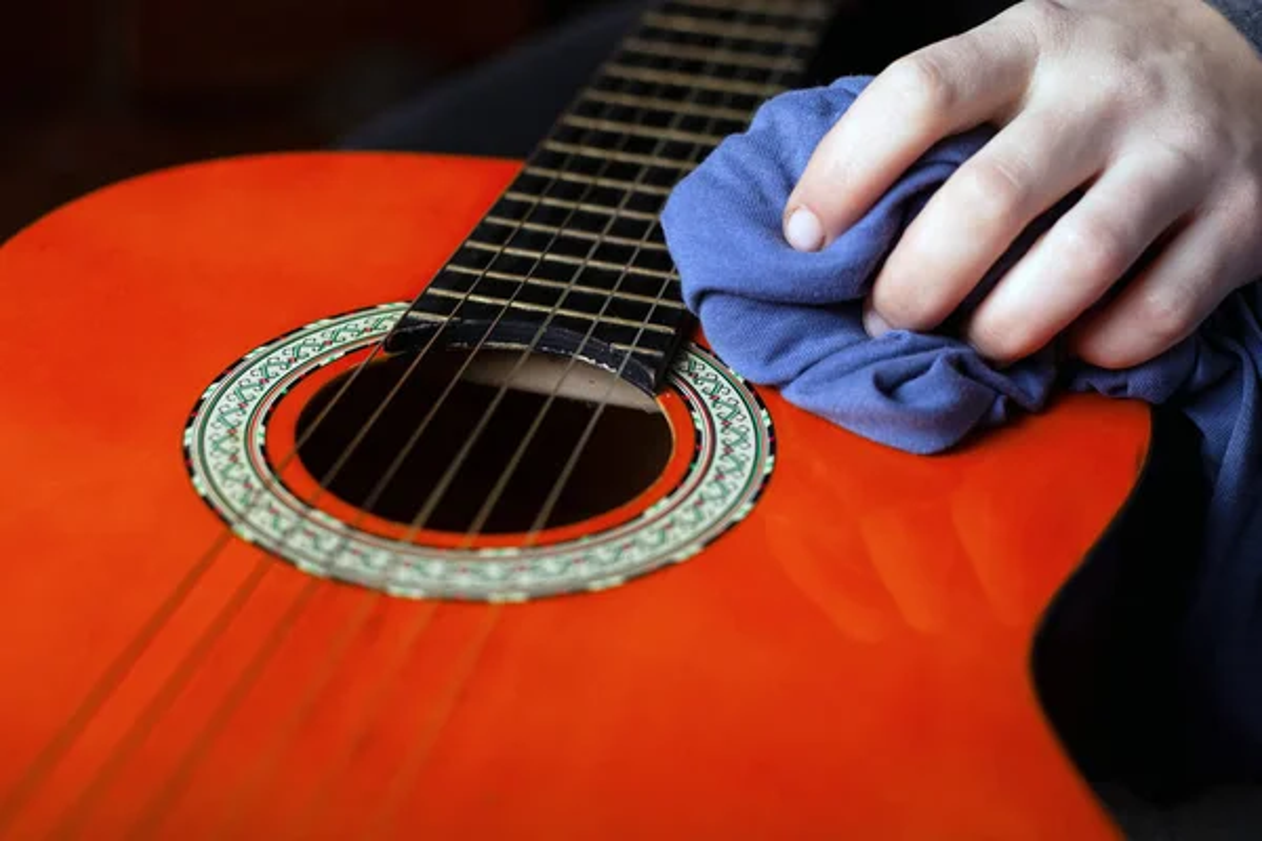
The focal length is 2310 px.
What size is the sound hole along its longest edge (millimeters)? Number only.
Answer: 86
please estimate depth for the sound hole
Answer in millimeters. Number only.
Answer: 543
